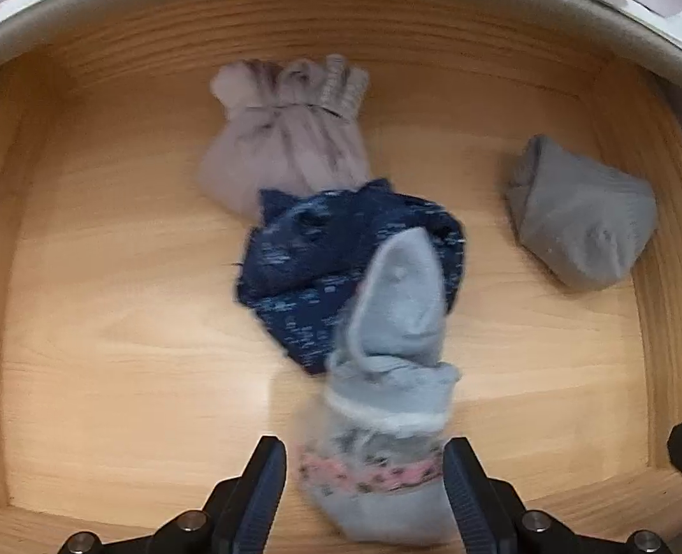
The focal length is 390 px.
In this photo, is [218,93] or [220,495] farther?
[218,93]

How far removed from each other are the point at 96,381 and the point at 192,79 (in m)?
0.19

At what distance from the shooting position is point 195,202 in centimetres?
20.1

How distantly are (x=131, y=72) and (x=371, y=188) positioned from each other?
0.668ft

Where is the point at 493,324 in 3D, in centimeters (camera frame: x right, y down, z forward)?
(8.0, 2.4, 19.3)

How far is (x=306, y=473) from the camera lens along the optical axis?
0.492 ft

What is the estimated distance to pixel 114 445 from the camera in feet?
0.53

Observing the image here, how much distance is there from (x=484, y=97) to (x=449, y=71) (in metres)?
0.03

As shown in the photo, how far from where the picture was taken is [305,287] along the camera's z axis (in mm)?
158

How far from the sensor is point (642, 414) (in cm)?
18.1

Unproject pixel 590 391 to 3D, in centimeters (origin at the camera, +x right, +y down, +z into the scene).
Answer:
(14.4, 6.1, 18.6)

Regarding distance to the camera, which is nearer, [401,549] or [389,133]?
[401,549]

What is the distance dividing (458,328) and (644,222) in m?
0.13

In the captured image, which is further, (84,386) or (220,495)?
(84,386)

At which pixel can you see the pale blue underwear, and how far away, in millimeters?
(382, 410), 134 millimeters

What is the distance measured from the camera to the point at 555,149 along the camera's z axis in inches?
7.23

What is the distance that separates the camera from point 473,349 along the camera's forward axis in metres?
0.19

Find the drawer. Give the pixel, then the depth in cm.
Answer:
(115, 347), 17.6 cm

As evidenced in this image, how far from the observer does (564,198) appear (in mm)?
178
